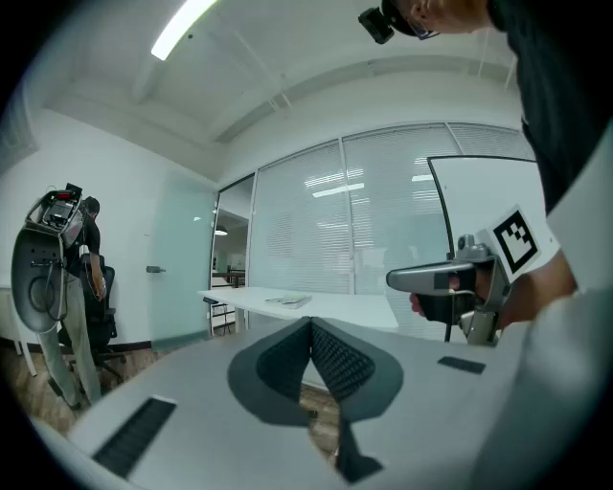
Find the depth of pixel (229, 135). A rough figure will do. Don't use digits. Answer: Two hundred twelve centimetres.
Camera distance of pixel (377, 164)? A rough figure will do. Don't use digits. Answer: One hundred four centimetres.
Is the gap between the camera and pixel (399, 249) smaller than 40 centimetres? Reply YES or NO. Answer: NO.
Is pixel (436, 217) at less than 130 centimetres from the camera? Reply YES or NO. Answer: YES.
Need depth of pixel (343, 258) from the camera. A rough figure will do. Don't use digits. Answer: One hundred eight centimetres.
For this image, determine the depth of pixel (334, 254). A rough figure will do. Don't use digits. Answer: One hundred eleven centimetres.
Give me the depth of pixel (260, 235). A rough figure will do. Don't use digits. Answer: One hundred forty-nine centimetres.
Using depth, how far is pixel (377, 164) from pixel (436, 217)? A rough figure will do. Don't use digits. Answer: Sixty-two centimetres.
